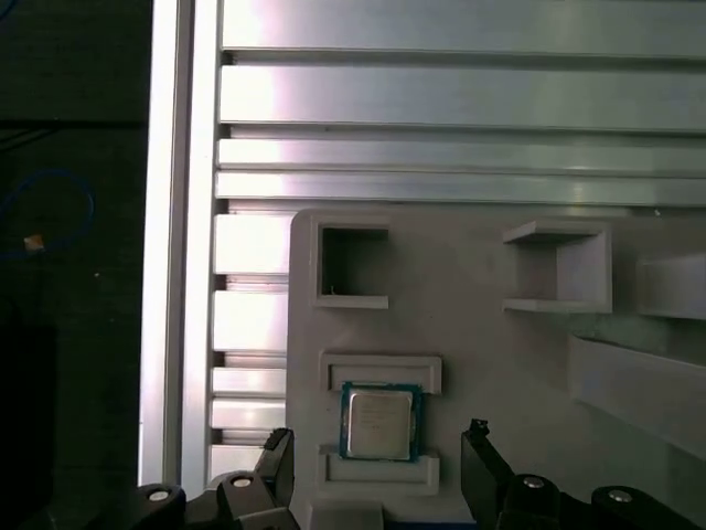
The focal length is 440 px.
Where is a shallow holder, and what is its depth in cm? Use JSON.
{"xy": [563, 256], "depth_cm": 21.3}
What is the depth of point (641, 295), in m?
0.219
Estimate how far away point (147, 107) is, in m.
1.120
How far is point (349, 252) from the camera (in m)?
0.223
